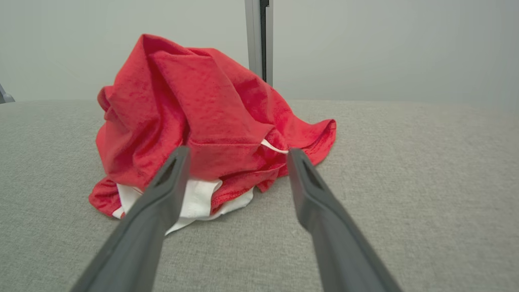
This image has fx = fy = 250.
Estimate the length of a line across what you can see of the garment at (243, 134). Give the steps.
Physical size: about 22.4 cm
Edge pixels: (104, 123), (332, 142)
Size in pixels = sqrt((332 - 104)^2 + (142 - 123)^2) = 229 px
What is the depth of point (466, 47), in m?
0.53
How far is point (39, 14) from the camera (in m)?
0.70
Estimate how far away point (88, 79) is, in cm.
79.6
